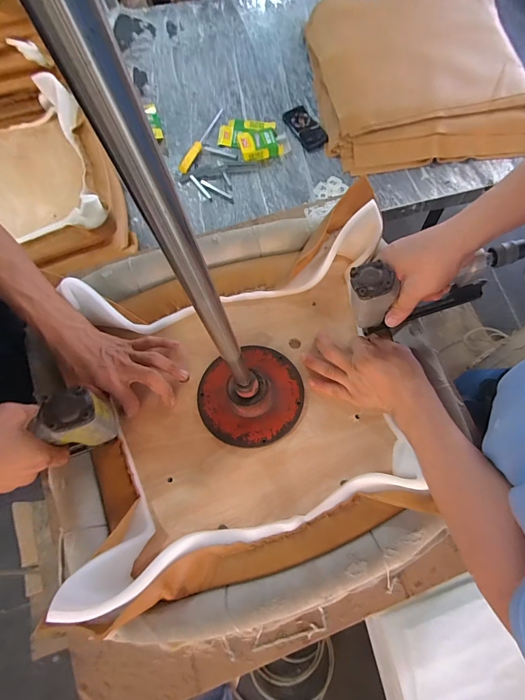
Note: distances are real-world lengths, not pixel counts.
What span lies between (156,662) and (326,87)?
4.523 feet

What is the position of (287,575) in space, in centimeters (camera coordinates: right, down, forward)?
(3.3, 27.6, 39.9)

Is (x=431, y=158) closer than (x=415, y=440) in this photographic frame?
No

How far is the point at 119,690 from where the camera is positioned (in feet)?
1.353

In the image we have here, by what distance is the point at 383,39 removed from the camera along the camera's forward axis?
1083 mm

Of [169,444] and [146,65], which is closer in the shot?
[169,444]

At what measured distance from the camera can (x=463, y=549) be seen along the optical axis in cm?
28.8

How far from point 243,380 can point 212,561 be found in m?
0.228

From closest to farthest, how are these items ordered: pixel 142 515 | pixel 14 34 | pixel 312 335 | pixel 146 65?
pixel 142 515
pixel 312 335
pixel 14 34
pixel 146 65

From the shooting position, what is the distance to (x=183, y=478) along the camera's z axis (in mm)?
469

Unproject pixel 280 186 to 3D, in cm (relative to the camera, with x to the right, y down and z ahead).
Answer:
(6.7, -46.6, 107.8)

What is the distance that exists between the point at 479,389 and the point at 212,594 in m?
0.524

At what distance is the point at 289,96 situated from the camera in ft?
3.939

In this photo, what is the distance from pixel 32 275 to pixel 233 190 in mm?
729

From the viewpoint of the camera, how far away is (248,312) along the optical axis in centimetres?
55.1

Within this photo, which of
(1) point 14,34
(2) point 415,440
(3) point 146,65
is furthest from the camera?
(3) point 146,65

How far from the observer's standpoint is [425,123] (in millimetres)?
1046

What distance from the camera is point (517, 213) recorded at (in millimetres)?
336

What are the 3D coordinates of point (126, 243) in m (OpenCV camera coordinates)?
(-0.338, -0.263, 0.999)

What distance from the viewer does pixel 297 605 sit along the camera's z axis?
379mm

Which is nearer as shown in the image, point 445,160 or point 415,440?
point 415,440

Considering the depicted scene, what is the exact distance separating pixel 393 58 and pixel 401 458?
3.923 ft

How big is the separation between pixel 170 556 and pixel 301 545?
15.5cm
